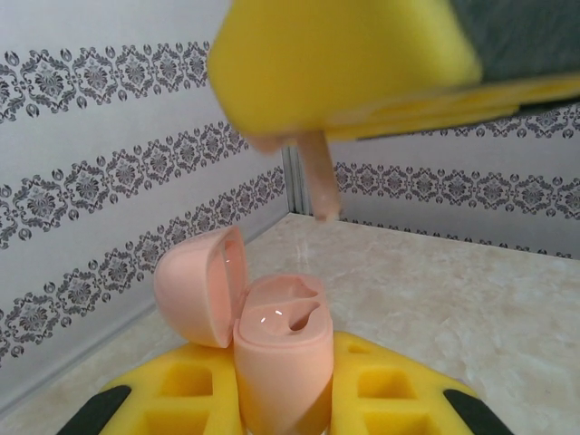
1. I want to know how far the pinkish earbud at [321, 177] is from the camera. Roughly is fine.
6 centimetres
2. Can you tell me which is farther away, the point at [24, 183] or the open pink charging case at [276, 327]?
The point at [24, 183]
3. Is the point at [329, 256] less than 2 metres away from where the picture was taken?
Yes
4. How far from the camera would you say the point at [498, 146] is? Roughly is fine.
60 centimetres
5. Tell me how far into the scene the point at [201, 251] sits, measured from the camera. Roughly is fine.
7 centimetres
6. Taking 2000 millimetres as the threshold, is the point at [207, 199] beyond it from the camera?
No
